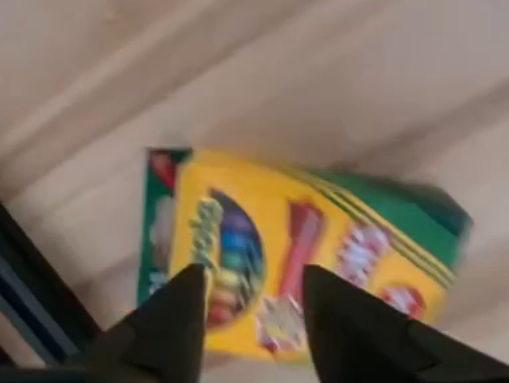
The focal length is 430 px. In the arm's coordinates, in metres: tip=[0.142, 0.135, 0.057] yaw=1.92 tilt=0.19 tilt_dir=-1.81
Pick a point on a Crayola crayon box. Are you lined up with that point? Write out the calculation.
Crayola crayon box: pixel (247, 216)
Going straight down, the gripper lands at: (264, 243)
Offset right in the picture ≈ -0.006 m
Offset up in the picture ≈ 0.010 m
Picture right, in the arm's axes = (cos(yaw), sin(yaw)) = (cos(1.92), sin(1.92)) = (-0.342, 0.940)
Picture up, in the arm's axes = (-sin(yaw), cos(yaw)) = (-0.940, -0.342)
Move = offset right × picture right + offset up × picture up = -0.006 × (-0.342, 0.940) + 0.010 × (-0.940, -0.342) = (-0.007, -0.009) m
Goal = tip + move = (0.142, 0.135) + (-0.007, -0.009) = (0.135, 0.126) m
Length of the move = √((-0.007)² + (-0.009)²) = 0.011 m
Lined up (within 0.02 m)? 0.011 < 0.02, so yes
